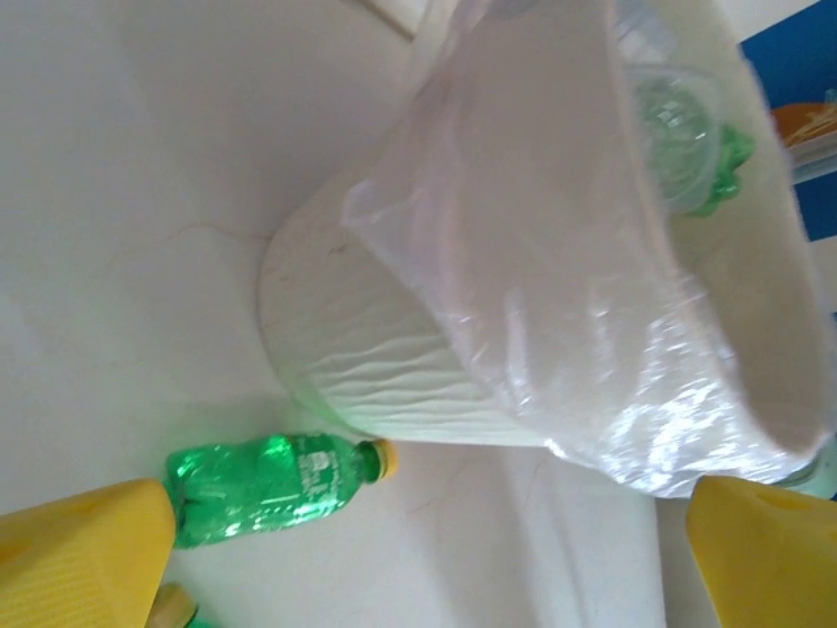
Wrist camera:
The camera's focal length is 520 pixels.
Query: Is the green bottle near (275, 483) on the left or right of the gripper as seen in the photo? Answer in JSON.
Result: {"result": "left"}
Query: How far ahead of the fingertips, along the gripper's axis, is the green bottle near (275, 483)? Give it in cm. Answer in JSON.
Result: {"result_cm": 16.4}
